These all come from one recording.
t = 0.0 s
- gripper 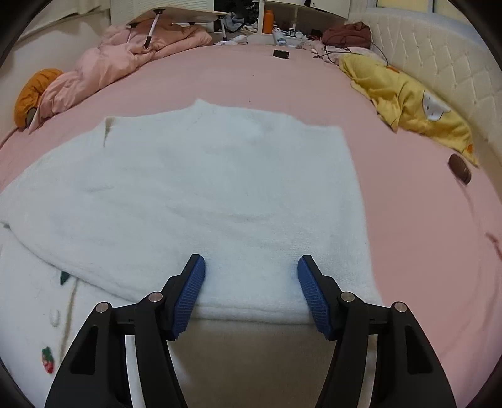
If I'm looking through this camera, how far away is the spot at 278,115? 20.3 centimetres
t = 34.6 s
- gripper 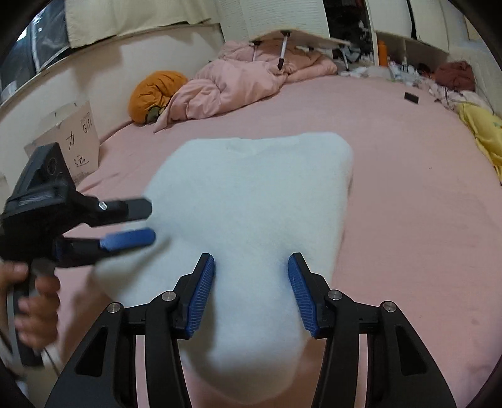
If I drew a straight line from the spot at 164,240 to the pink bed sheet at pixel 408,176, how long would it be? 33.5 centimetres
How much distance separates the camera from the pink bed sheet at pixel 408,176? 21.7 centimetres
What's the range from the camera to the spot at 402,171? 22.7 centimetres
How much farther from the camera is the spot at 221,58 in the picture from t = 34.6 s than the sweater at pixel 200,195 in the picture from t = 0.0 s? 84.4 centimetres
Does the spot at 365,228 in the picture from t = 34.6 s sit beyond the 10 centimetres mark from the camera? yes
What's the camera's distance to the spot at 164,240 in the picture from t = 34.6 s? 15.8 centimetres
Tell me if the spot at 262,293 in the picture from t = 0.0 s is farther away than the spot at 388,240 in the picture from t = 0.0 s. no
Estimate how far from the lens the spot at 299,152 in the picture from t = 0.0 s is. 16.4 centimetres
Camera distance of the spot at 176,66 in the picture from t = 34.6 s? 101.3 centimetres
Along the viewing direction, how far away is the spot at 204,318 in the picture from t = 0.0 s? 9.2 centimetres
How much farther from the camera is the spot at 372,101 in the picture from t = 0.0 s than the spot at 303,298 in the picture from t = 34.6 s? 27.0 centimetres
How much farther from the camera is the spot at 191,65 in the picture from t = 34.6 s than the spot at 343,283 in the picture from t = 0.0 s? 101.8 centimetres
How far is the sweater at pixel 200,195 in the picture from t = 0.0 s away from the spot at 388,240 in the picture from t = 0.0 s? 16.1 centimetres
